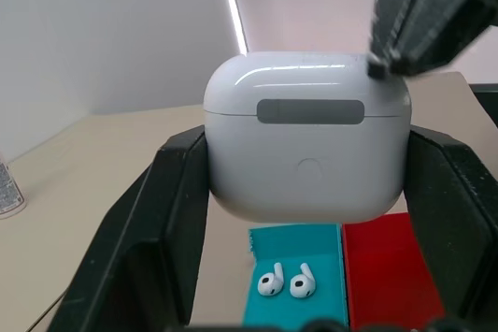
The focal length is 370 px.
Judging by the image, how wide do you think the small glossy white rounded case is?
about 4.8 cm

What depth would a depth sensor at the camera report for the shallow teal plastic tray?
about 28.1 cm

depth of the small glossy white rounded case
about 8.6 cm

